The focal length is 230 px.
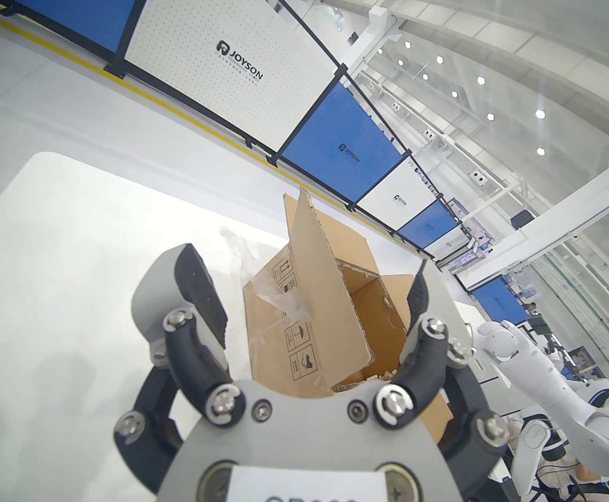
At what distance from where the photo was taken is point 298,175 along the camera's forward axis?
9.492 ft

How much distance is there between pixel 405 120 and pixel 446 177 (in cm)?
190.1

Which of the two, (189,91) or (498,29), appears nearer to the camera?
(189,91)

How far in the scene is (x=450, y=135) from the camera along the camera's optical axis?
19.905 feet

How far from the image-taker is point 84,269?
0.990 ft

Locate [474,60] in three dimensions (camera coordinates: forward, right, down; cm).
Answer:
(484.9, 380.8, -446.8)

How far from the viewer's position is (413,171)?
3275 millimetres

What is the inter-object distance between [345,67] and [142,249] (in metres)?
2.47

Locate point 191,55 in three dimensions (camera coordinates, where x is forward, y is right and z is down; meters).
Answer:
(1.698, -0.943, -1.552)

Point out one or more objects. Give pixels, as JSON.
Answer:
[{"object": "cardboard box", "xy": [324, 285]}]

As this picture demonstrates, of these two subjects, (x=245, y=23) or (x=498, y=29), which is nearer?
(x=245, y=23)

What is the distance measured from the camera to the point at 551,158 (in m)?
4.85

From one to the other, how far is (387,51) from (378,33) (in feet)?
4.04

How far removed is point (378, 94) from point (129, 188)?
287.59 inches

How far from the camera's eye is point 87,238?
1.068 ft

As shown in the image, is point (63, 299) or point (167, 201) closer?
point (63, 299)

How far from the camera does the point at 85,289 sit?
290 millimetres

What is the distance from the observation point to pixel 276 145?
2458 millimetres
